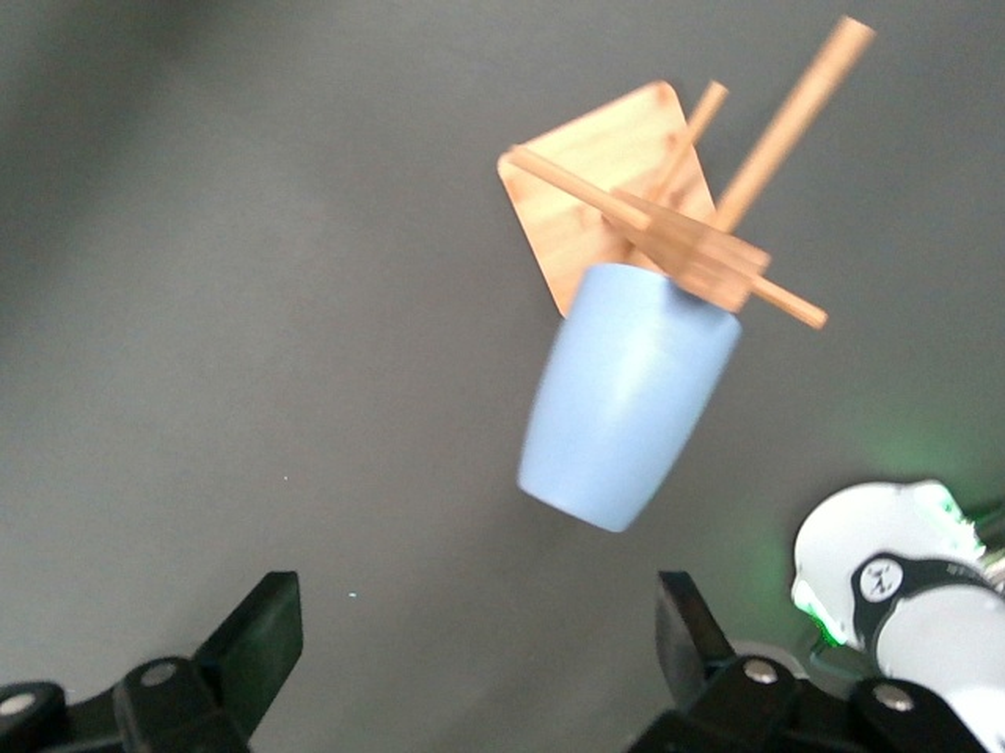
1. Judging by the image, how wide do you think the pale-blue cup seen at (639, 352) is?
~70 mm.
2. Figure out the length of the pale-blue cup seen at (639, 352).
~106 mm.
